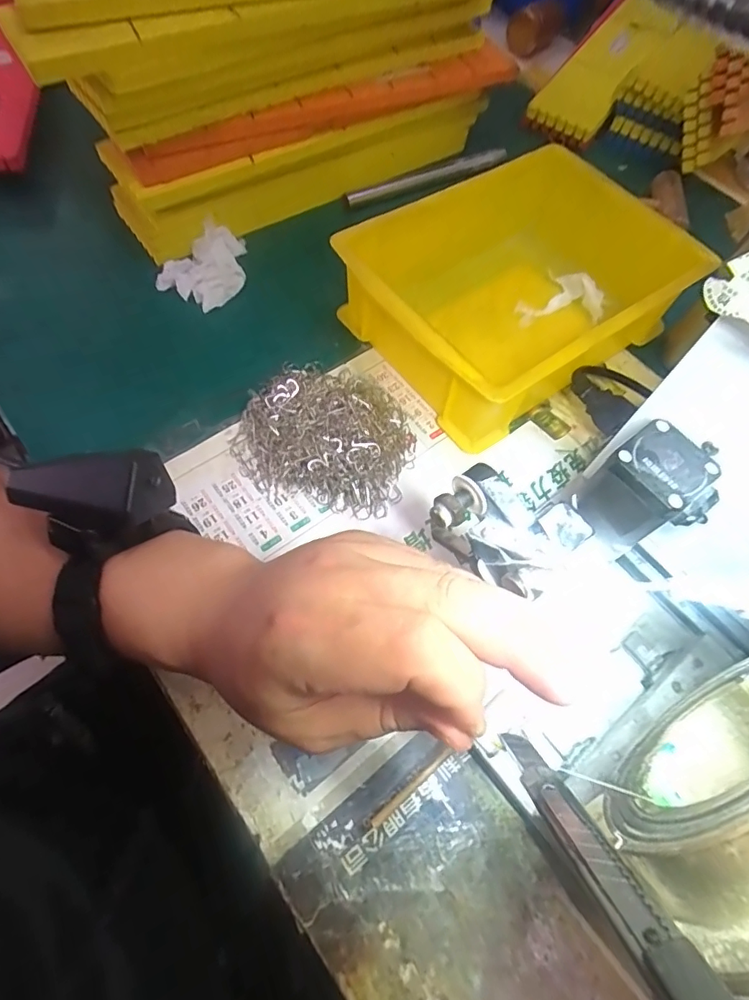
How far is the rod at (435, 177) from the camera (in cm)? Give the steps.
Edges: (345, 201), (507, 154)
Actual size ≈ 16.9 cm
Size in pixels = √((507 − 345)² + (201 − 154)²) = 169 px
Focal length ≈ 510 px
Distance = focal length × actual size / size in pixels = 510 × 16.9 / 169 = 51.0 cm
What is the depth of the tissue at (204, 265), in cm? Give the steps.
Edges: (159, 291), (225, 227)
Actual size ≈ 7.8 cm
Size in pixels = √((225 − 159)² + (291 − 227)²) = 92 px
Distance = focal length × actual size / size in pixels = 510 × 7.8 / 92 = 43.2 cm
